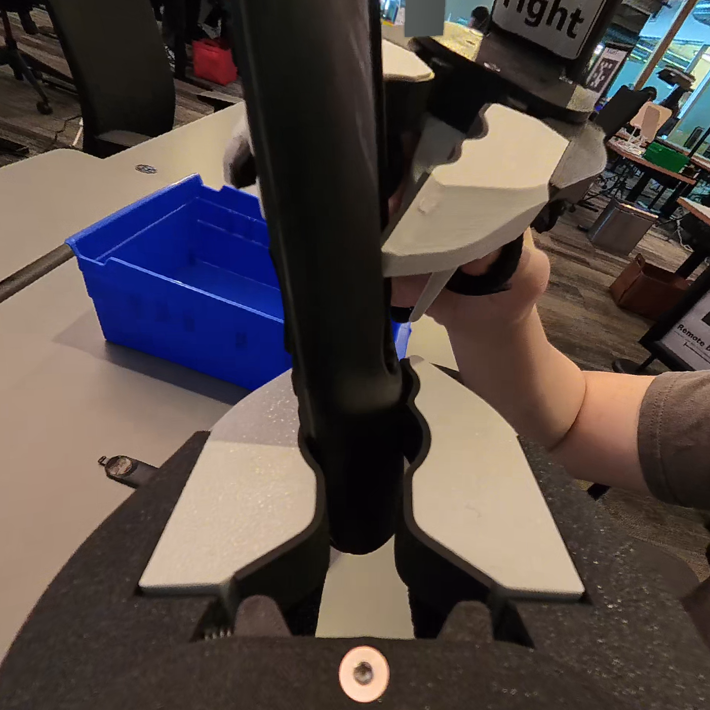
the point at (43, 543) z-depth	257 millimetres
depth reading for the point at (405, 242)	87 millimetres
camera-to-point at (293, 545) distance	66 millimetres
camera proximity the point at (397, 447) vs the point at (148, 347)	The point at (397, 447)
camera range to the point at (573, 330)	2378 millimetres
